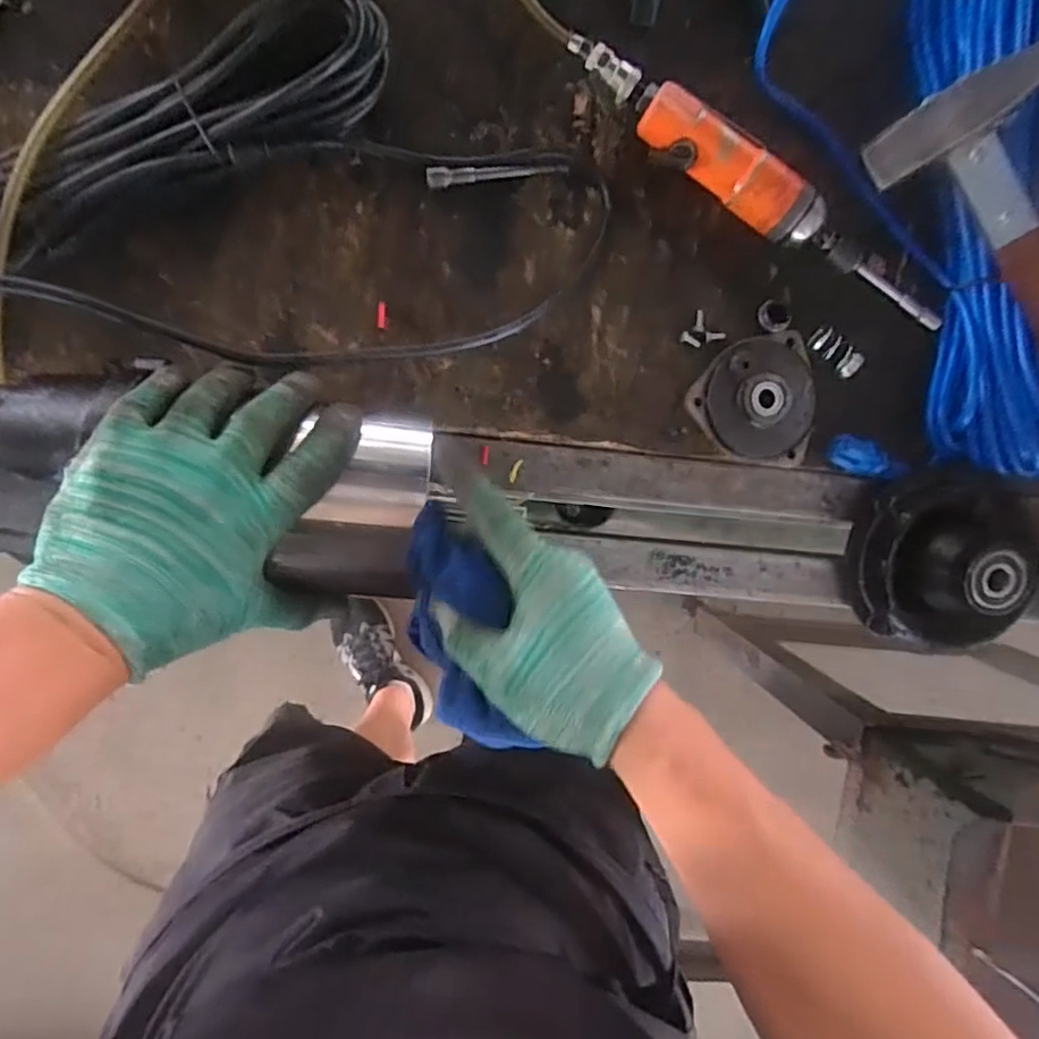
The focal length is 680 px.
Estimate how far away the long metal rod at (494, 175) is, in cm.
46.4
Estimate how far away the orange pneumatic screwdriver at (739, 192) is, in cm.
47.0
